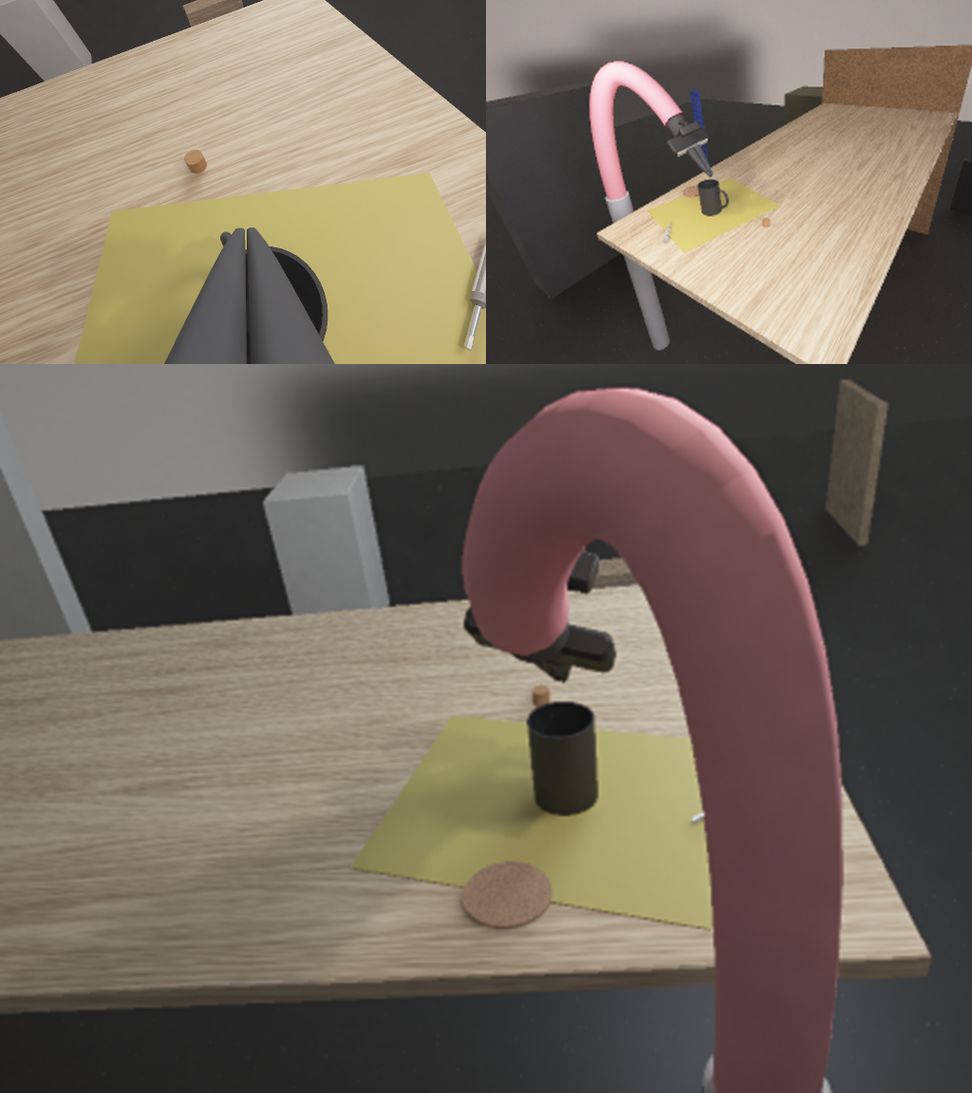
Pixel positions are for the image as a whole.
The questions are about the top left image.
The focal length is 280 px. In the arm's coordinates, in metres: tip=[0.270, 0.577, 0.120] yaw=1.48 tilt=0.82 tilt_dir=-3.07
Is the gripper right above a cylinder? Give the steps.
Cylinder: pixel (196, 161)
Going straight down, the gripper lands at: (270, 292)
Gap right in the image: about -0.082 m
Gap up in the image: about 0.156 m
Image right, in the arm's axes = (cos(yaw), sin(yaw)) = (cos(1.48), sin(1.48)) = (0.091, 0.996)
Image up, in the arm's axes = (-sin(yaw), cos(yaw)) = (-0.996, 0.091)
Move = gap right * image right + gap up * image up = -0.082 * (0.091, 0.996) + 0.156 * (-0.996, 0.091) = (-0.163, -0.067) m
Goal = tip + move = (0.270, 0.577) + (-0.163, -0.067) = (0.107, 0.510) m
Distance to move = sqrt((-0.163)^2 + (-0.067)^2) = 0.176 m
Lined up (within 0.02 m)? 0.176 >= 0.02, so no
